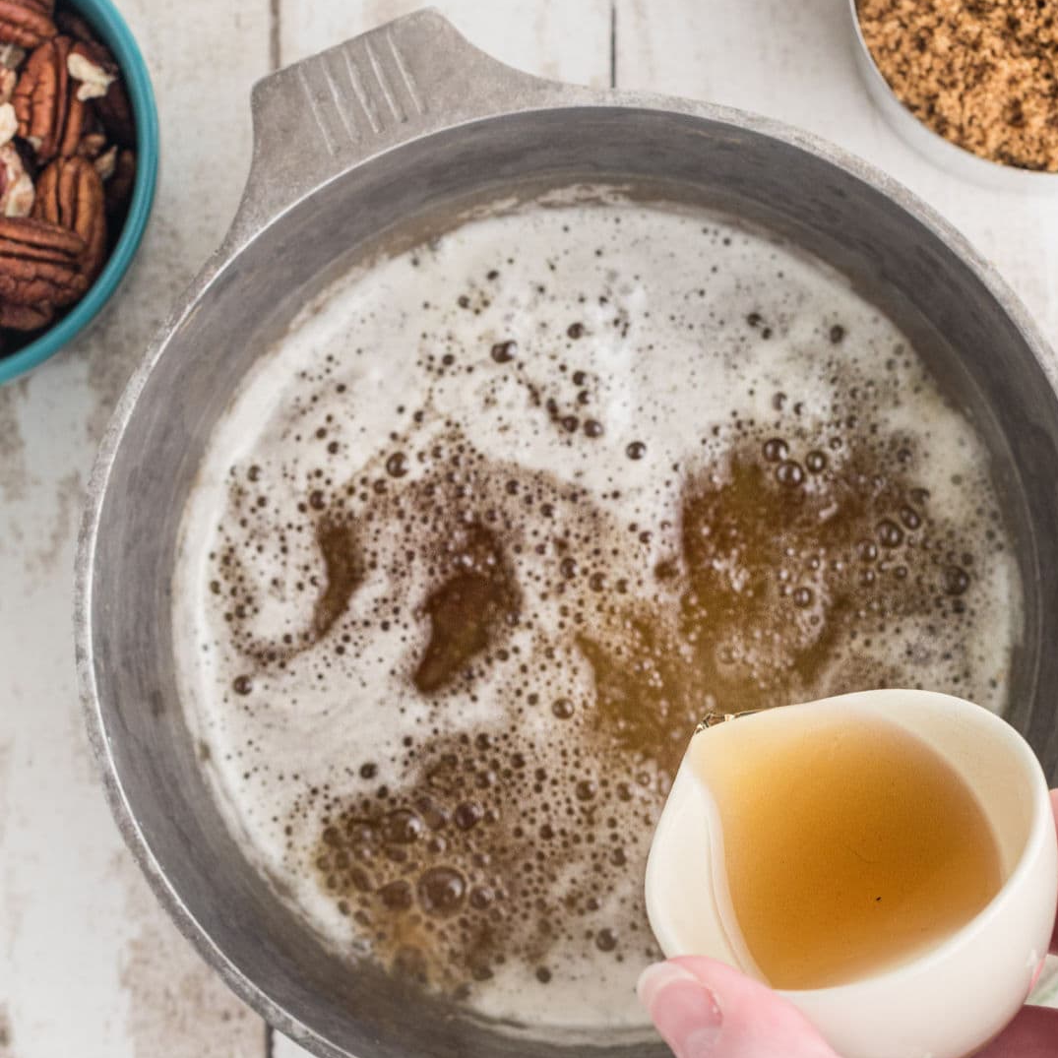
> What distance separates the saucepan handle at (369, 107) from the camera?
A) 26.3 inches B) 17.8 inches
B
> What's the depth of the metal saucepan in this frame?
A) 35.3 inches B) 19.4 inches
B
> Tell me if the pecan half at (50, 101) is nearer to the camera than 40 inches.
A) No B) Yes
B
